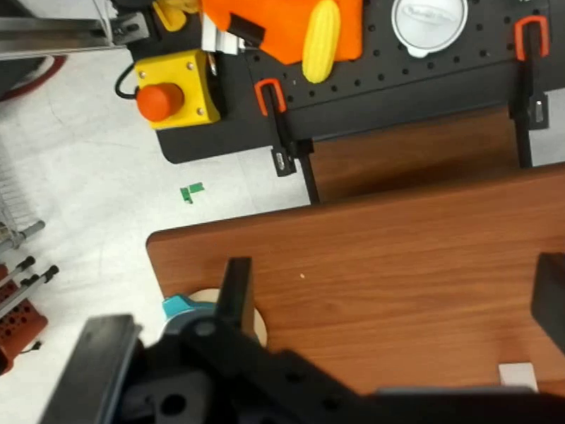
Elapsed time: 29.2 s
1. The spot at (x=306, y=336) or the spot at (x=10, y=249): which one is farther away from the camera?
The spot at (x=10, y=249).
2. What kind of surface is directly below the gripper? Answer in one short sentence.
The gripper is above a brown wood-grain tabletop.
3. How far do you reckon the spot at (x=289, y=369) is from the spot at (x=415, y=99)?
19.8 inches.
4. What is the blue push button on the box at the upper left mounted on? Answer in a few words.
The button is red-orange, on a yellow box.
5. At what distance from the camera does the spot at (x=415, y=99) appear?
21.8 inches.
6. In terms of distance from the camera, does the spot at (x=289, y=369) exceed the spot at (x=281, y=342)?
No.
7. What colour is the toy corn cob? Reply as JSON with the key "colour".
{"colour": "yellow"}
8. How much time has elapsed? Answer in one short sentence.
The elapsed time is 29.2 s.
